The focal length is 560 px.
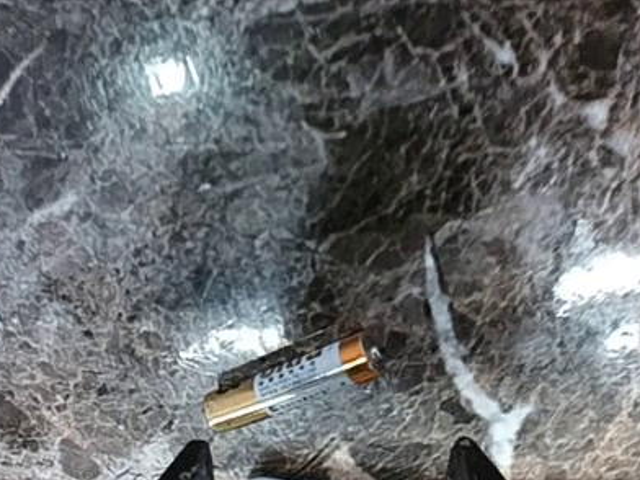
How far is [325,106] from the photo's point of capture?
104 mm

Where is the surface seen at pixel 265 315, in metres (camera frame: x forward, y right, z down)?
(0.122, -0.012, 0.017)

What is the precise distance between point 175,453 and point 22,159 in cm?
8.6

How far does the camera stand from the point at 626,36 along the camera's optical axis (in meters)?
0.088

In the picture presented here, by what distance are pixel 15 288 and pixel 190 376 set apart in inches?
2.15

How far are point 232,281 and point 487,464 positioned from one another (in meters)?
0.065

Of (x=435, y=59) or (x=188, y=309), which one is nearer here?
(x=435, y=59)

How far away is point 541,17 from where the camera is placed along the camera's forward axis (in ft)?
0.296

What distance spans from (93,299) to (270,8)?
81 millimetres

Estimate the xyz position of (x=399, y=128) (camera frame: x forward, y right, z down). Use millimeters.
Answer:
(102, 15, -21)

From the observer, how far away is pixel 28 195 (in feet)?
0.413

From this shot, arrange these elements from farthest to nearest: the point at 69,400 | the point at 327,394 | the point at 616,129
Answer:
the point at 69,400, the point at 327,394, the point at 616,129

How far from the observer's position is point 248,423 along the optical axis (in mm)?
125

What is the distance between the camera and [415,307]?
0.114 m

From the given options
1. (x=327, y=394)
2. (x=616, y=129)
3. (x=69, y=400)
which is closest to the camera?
(x=616, y=129)

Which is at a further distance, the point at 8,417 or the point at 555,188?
the point at 8,417

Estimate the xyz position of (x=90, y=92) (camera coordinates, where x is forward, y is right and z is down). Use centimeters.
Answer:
(11.4, -5.1, -3.2)

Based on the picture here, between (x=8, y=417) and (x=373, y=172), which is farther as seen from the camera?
(x=8, y=417)

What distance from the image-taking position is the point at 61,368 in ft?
0.465

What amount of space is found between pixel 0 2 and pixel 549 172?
12.9 cm

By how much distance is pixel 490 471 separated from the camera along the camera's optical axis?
82 mm

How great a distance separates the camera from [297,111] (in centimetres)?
10.6

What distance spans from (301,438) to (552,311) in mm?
66
